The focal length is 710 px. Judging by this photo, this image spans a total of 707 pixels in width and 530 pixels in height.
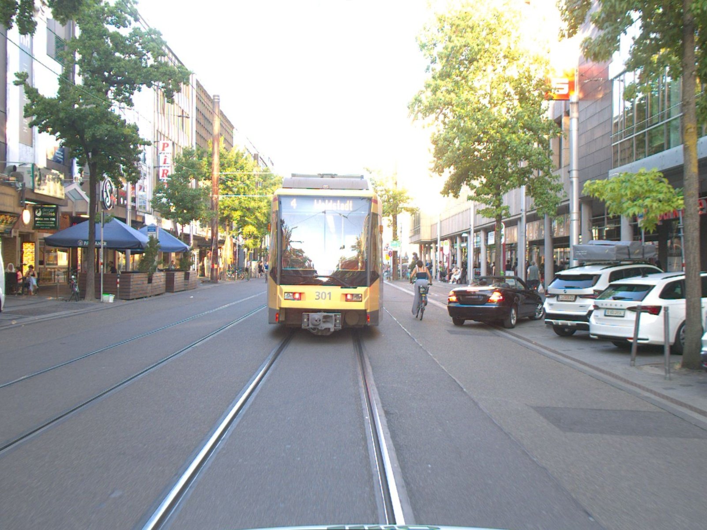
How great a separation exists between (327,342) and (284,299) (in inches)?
45.7

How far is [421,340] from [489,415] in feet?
24.6

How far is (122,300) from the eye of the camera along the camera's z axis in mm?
27580

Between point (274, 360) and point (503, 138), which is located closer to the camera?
point (274, 360)

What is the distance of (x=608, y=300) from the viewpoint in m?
13.7

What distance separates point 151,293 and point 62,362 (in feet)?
67.9

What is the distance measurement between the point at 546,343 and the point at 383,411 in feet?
29.7

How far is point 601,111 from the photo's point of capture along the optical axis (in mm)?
25410

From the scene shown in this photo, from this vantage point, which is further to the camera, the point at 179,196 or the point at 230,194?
the point at 230,194

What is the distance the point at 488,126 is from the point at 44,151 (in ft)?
66.4

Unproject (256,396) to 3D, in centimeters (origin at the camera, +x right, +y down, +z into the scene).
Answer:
(-113, 146, 830)

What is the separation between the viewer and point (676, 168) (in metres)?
19.9

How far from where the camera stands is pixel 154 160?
168 ft

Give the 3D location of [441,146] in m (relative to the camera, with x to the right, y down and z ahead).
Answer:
(3.04, -3.92, 24.79)

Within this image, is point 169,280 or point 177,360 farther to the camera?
point 169,280

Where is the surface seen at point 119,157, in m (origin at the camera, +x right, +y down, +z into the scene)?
(-9.12, -4.02, 27.71)

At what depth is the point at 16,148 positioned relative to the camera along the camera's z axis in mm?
29297

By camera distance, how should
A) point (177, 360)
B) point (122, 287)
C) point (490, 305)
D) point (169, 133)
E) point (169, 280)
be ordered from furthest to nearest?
point (169, 133)
point (169, 280)
point (122, 287)
point (490, 305)
point (177, 360)

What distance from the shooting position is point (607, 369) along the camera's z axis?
11.7 metres

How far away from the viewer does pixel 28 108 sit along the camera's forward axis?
30.8m

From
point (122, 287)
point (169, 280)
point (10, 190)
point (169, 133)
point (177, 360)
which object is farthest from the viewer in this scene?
point (169, 133)

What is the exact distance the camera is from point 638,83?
11.9 meters

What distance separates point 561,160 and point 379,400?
79.4 feet
